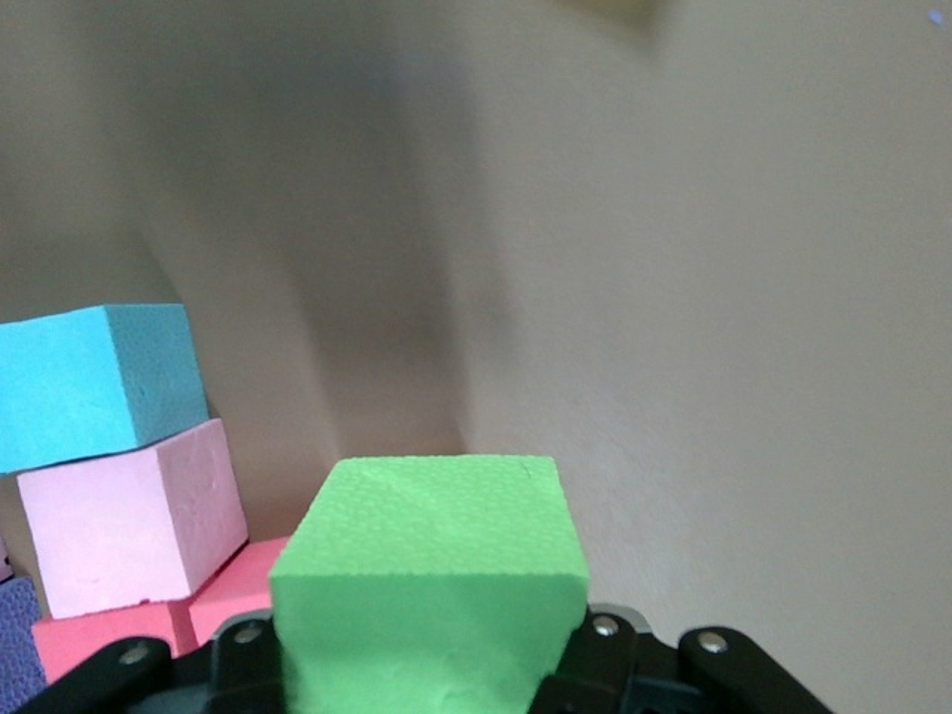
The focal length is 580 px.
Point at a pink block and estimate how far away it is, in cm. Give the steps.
Location: (130, 519)
Edges: (120, 455), (157, 601)
Apparent size = sqrt((157 - 120)^2 + (601 - 455)^2) = 151 px
Real size: about 6.2 cm
Distance from the camera = focal length * real size / apparent size = 580 * 6.2 / 151 = 23.8 cm
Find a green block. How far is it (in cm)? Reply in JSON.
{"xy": [427, 589], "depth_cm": 10.4}
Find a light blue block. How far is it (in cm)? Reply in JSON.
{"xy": [97, 386], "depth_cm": 22.7}
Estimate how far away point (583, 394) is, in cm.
28.3
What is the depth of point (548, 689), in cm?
8.8
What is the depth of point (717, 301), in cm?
27.7
